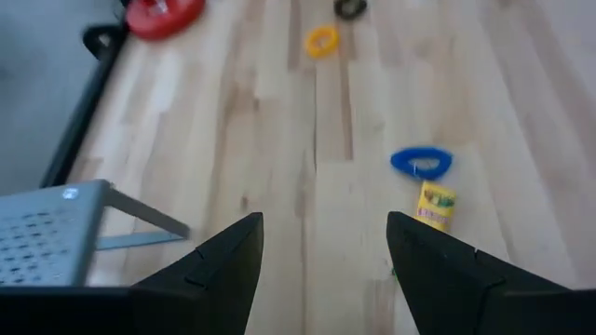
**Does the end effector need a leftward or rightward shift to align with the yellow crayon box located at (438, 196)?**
right

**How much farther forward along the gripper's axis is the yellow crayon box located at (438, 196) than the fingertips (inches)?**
6.3 in

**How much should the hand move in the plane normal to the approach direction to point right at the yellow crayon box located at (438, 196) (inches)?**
4.7 in to the right, 2.5 in down

